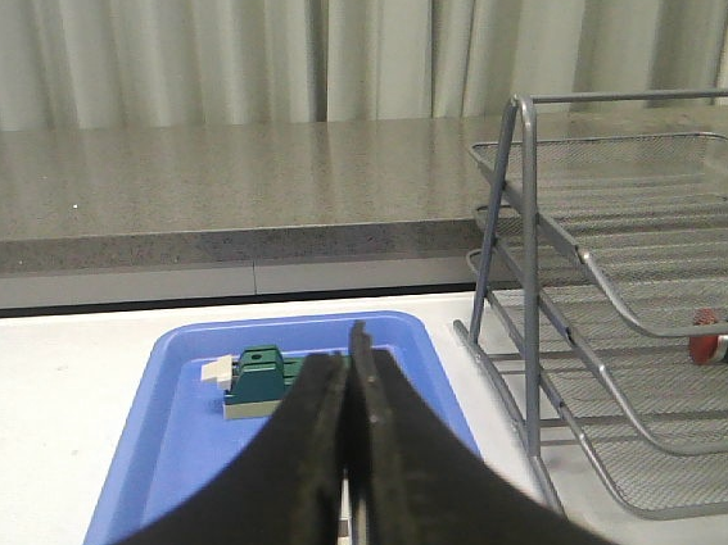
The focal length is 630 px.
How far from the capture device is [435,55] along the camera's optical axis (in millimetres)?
1288

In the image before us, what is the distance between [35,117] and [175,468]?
3.399 ft

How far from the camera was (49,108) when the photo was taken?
4.164 ft

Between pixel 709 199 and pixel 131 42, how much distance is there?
3.545ft

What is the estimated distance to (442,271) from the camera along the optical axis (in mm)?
768

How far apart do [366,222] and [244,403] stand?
0.28 meters

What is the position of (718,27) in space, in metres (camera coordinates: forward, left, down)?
(1.289, -0.718, -0.498)

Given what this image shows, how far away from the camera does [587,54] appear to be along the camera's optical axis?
52.45 inches

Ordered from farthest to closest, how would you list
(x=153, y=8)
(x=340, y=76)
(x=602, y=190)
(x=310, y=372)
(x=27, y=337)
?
(x=340, y=76) → (x=153, y=8) → (x=27, y=337) → (x=602, y=190) → (x=310, y=372)

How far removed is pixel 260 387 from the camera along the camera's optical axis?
0.54 metres

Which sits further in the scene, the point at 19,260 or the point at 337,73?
the point at 337,73

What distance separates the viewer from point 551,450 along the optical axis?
0.52 m

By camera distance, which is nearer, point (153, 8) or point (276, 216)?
point (276, 216)

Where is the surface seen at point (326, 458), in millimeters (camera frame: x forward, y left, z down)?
(82, 5, 24)

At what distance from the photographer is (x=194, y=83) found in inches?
50.73

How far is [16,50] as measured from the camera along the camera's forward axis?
1.19 m

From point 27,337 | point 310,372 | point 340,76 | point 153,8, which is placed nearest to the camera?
point 310,372

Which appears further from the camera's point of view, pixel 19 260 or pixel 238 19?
pixel 238 19

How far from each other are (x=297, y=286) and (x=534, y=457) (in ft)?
1.21

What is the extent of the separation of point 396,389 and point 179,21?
4.239 ft

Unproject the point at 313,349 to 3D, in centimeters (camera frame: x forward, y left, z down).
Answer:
(64.5, 5.1, 7.9)

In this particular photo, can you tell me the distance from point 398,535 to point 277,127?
1.26m

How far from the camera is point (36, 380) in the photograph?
24.20 inches
